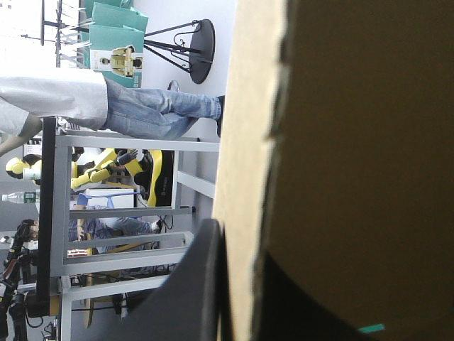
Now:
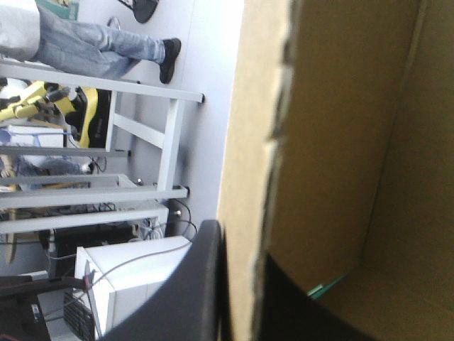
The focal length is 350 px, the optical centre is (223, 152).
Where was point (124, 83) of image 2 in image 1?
[184, 141]
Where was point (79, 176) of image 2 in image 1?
[148, 235]
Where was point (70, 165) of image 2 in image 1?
[140, 225]
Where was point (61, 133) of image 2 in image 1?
[132, 193]
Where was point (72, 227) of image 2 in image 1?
[143, 289]
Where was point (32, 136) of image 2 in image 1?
[106, 197]
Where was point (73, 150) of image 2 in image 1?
[142, 210]
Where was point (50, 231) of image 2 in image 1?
[122, 295]
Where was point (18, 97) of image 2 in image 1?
[93, 163]
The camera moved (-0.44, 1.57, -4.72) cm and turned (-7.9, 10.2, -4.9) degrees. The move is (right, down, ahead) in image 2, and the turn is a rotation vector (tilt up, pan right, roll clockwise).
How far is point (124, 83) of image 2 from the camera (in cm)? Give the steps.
In image 1: (184, 141)
Lens distortion: small
With the camera's turn undone = (184, 141) rotated by (7.9, -10.2, 4.9) degrees = (121, 85)
Disparity in x = 121 - 124 = -3 px, too small to triangulate
Depth ≈ 172.9 cm
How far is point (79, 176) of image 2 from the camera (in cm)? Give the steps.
In image 1: (148, 235)
Lens distortion: small
With the camera's turn undone = (148, 235) rotated by (7.9, -10.2, 4.9) degrees = (77, 179)
Disparity in y = 179 - 176 = 3 px, too small to triangulate
Depth ≈ 295.0 cm
